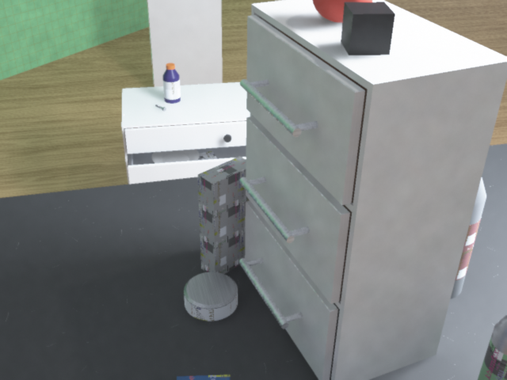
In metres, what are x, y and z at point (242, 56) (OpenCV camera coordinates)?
(-0.073, -0.845, 3.855)

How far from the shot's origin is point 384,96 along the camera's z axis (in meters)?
0.60

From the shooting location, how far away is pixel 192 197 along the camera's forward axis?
124.2 centimetres

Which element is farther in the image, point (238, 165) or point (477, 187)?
point (238, 165)

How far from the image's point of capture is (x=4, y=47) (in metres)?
3.43

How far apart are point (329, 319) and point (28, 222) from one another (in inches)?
26.07

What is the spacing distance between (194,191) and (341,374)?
21.88 inches

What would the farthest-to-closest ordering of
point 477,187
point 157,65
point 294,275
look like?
point 157,65 → point 294,275 → point 477,187

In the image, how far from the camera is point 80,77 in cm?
353.3

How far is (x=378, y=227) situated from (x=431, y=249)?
10.6cm

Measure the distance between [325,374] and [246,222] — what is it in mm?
275

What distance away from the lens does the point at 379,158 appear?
0.65m

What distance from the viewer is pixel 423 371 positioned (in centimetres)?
87.1

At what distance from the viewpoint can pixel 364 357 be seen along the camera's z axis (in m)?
0.82

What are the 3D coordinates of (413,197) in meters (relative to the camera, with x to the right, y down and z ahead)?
(0.183, 0.009, 0.700)

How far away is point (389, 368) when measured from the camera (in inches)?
34.04

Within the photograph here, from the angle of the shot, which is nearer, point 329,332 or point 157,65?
point 329,332

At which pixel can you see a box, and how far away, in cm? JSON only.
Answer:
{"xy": [222, 216], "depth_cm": 97.5}
